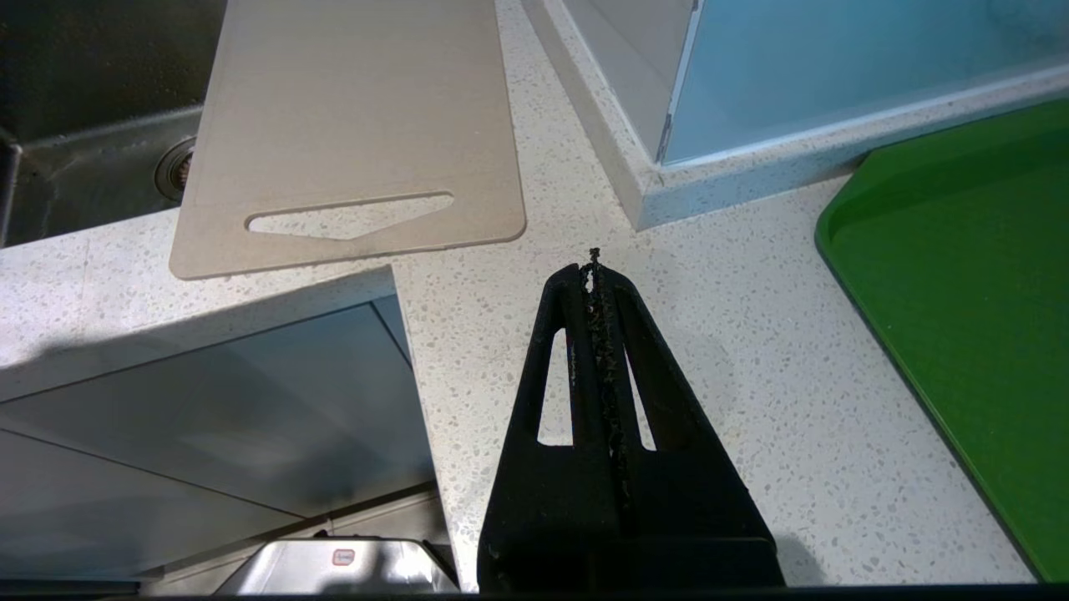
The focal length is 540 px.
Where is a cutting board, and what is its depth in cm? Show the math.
Position in the image: (351, 109)
Edge pixels: (197, 142), (509, 103)
Size in pixels = sqrt((509 - 197)**2 + (142 - 103)**2) = 314 px
Real size ~ 23.7 cm
Depth = focal length * real size / size in pixels = 540 * 23.7 / 314 = 40.8 cm
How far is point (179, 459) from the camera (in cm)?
53.5
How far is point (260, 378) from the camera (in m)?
0.442
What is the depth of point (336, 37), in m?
0.449
